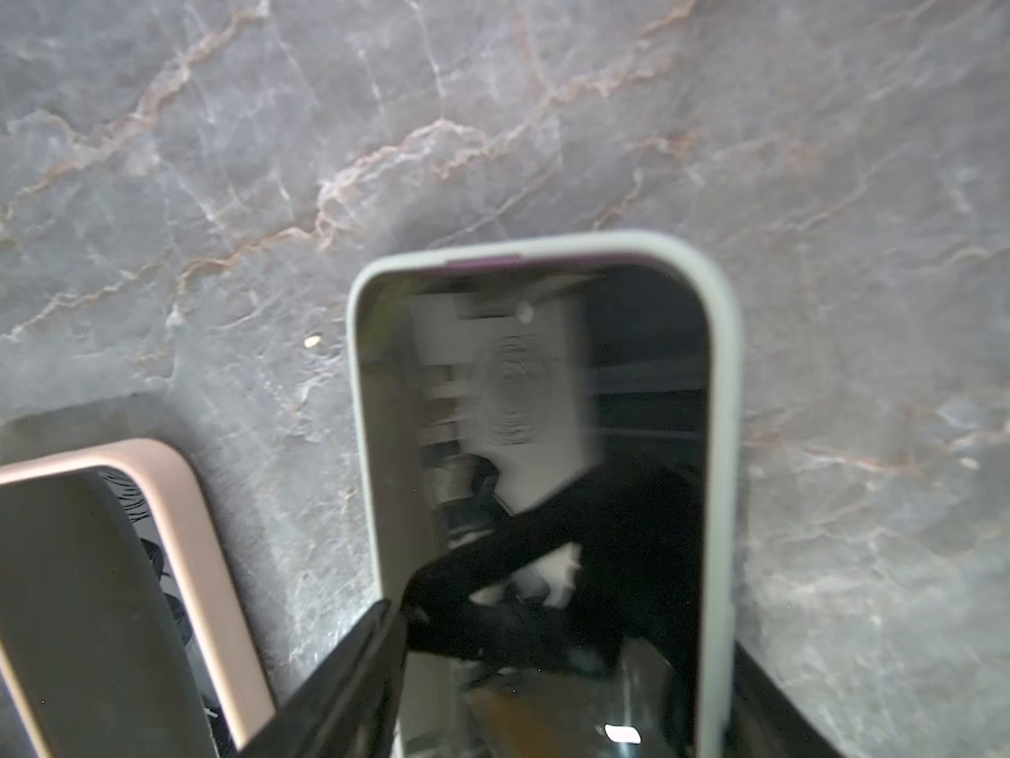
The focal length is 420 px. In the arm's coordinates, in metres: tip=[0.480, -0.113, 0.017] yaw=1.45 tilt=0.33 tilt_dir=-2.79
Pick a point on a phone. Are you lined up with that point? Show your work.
Phone: pixel (85, 554)
Going straight down, the gripper lands at: (545, 599)
Error right in the image ~ -0.124 m
Error up in the image ~ 0.001 m
Image right, in the arm's axes = (cos(yaw), sin(yaw)) = (cos(1.45), sin(1.45)) = (0.121, 0.993)
Image up, in the arm's axes = (-sin(yaw), cos(yaw)) = (-0.993, 0.121)
Move = error right * image right + error up * image up = -0.124 * (0.121, 0.993) + 0.001 * (-0.993, 0.121) = (-0.016, -0.123) m
Target = tip + move = (0.480, -0.113) + (-0.016, -0.123) = (0.464, -0.236) m
Length of the move = sqrt((-0.016)**2 + (-0.123)**2) = 0.124 m
Lined up (within 0.02 m)? 0.124 >= 0.02, so no
